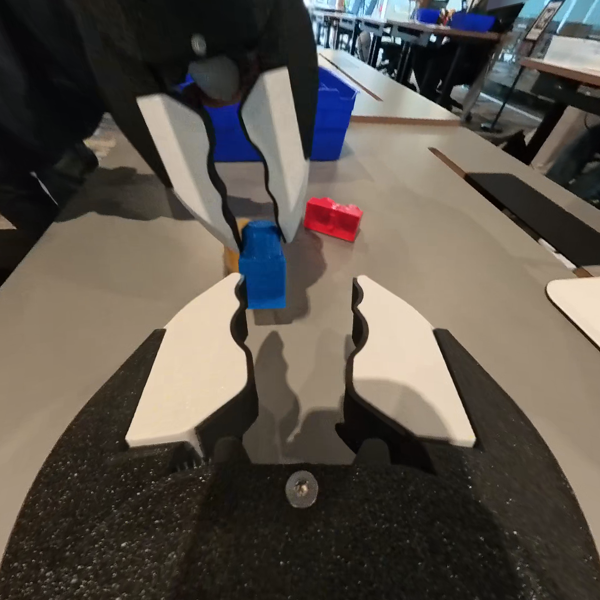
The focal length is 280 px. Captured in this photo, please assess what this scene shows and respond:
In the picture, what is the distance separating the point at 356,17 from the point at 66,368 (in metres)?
5.486

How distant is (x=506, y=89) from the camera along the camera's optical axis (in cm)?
408.6

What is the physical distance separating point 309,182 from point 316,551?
438 mm

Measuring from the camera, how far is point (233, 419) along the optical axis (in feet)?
0.224

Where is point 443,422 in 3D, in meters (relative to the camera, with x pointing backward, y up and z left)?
(-0.063, -0.028, -0.033)

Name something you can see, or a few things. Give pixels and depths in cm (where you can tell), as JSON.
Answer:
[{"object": "grey table", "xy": [436, 290], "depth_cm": 28.1}, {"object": "red block", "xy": [332, 218], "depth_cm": 31.6}, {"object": "blue bin", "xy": [332, 118], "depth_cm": 42.4}, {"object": "blue block", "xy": [264, 275], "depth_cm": 18.6}, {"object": "orange block", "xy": [231, 254]}]

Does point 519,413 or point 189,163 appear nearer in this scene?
point 519,413

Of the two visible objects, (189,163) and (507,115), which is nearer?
(189,163)

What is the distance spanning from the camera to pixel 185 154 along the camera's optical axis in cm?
14.1

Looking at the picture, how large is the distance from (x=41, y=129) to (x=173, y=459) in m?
0.320

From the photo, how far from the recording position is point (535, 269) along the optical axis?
31.6 centimetres

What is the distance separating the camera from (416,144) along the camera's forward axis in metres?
0.576

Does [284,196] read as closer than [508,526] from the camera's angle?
No

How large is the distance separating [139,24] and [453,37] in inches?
136.38

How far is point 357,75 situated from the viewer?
1.009m

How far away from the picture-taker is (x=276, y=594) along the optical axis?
38mm

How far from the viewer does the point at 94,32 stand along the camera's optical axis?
11.0cm

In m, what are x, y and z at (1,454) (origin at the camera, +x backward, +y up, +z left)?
(-0.160, -0.088, 0.171)
